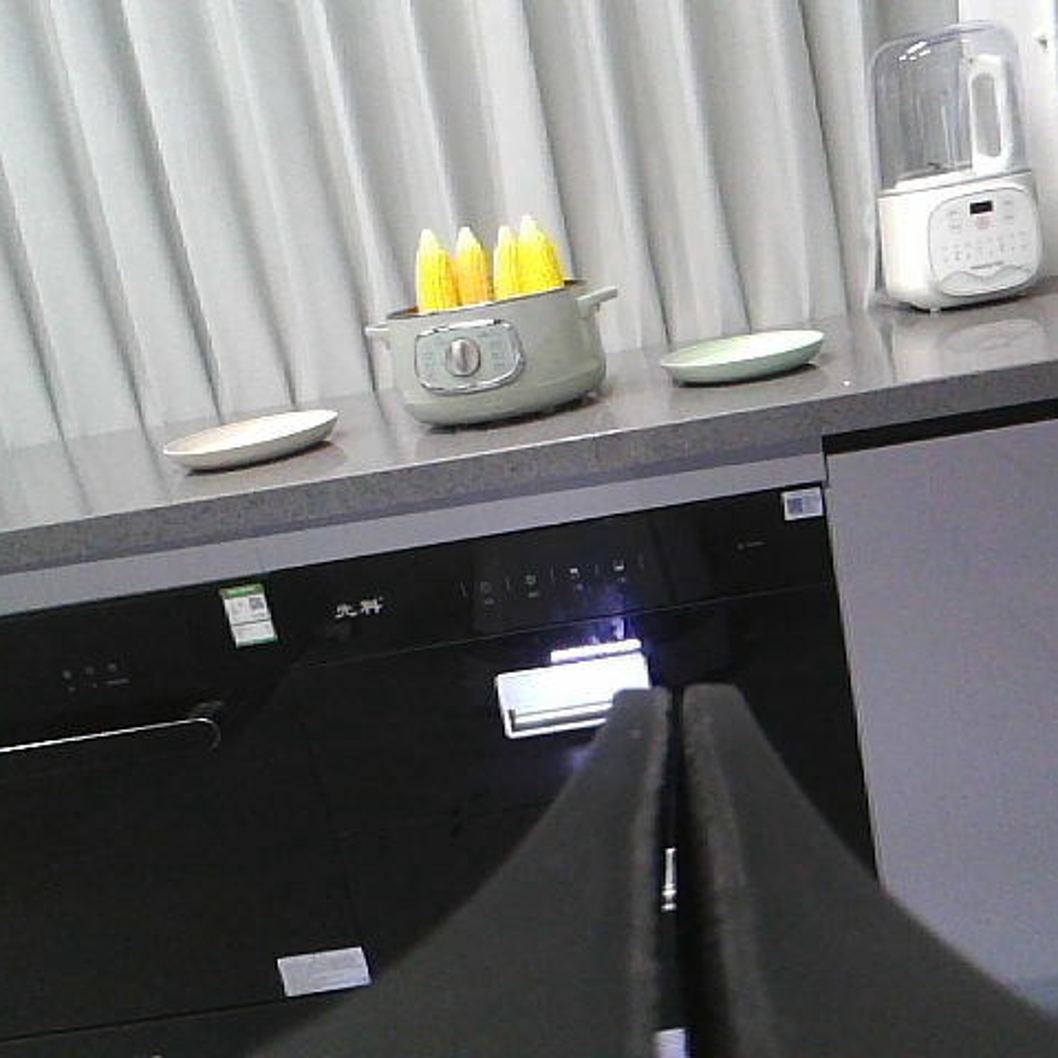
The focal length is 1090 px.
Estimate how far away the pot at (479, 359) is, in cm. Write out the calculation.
Physical size ≈ 23.3 cm
Edge pixels: (396, 374), (598, 339)
Size in the image = √((598 − 396)² + (374 − 339)²) = 205 px
Depth = focal length × physical size / size in the image = 1090 × 23.3 / 205 = 123.9 cm
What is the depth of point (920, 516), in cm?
112.5
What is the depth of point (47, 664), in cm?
116.9
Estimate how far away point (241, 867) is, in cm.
123.4
